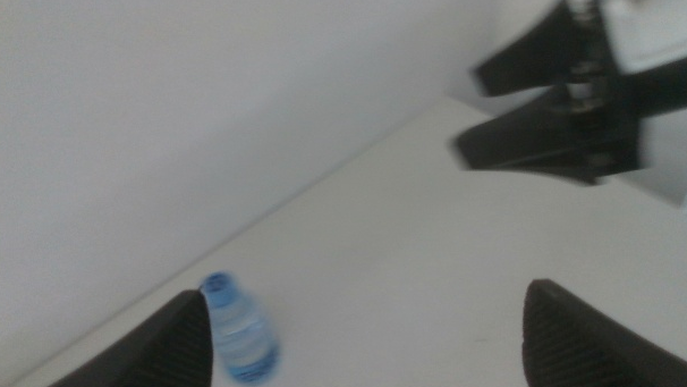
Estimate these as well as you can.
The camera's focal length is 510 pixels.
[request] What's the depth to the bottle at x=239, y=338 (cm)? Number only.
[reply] 52.9
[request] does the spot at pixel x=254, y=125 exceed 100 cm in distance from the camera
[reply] no
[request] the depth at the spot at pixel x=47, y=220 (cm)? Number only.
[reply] 54.9
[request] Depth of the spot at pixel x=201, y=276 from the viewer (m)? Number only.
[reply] 0.707
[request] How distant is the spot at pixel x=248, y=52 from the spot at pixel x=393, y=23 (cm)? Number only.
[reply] 25.4
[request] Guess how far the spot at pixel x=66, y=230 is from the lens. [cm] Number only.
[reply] 57.1
